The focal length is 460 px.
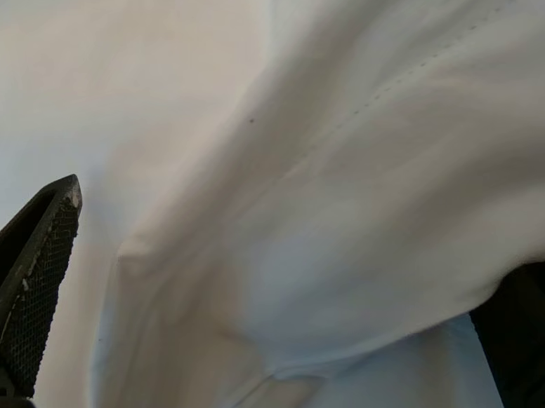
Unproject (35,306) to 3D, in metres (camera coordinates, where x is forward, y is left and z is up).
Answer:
(0.084, 0.047, -0.020)

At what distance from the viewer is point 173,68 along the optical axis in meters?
0.117

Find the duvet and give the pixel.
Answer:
[325,232]

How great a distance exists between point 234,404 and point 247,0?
10.5cm

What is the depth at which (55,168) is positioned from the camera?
0.123 m

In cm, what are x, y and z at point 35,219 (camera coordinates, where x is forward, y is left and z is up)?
(9.4, 5.2, -0.3)

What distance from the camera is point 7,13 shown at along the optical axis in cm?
13.1

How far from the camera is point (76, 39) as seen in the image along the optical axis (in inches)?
5.00

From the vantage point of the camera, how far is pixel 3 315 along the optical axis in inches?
2.79

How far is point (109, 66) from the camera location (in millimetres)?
123

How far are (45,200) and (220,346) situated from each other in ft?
0.192

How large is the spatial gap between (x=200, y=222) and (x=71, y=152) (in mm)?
45

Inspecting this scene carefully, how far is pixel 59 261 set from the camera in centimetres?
9.9

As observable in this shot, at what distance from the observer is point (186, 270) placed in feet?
0.376

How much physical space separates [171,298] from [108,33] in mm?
77
